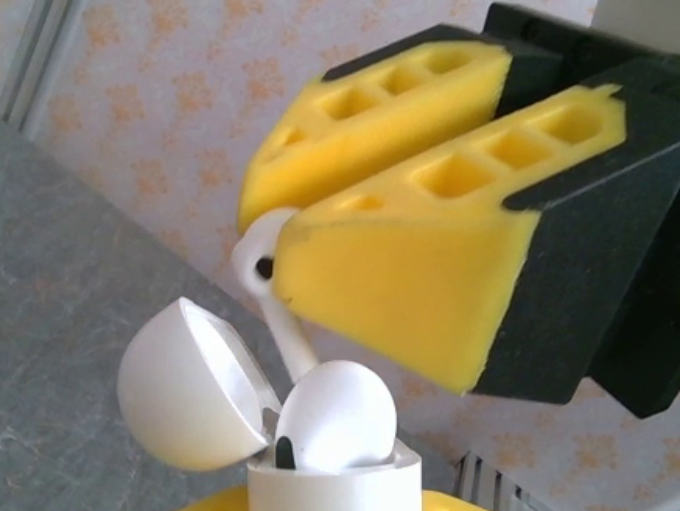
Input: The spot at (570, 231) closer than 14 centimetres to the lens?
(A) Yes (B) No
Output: A
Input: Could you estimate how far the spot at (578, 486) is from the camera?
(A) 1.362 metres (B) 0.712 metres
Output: B
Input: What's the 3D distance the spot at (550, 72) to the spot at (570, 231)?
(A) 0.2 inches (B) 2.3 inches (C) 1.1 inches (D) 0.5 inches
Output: B
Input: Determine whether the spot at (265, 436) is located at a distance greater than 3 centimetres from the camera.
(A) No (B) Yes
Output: B
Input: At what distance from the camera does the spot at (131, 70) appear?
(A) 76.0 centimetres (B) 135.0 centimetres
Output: A
